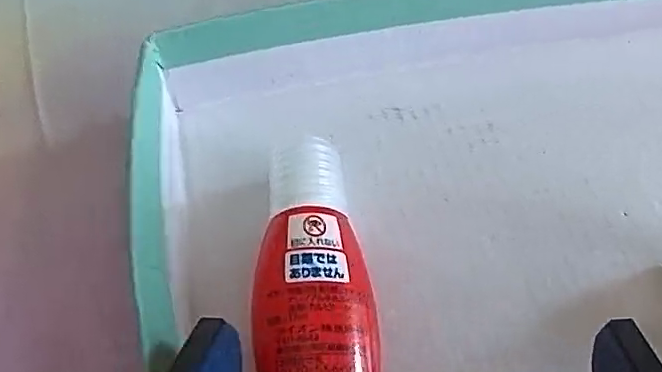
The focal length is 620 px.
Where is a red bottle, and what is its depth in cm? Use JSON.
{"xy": [317, 338], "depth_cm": 12.3}
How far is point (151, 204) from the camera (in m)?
0.13
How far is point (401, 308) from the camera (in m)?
0.15
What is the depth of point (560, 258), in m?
0.16
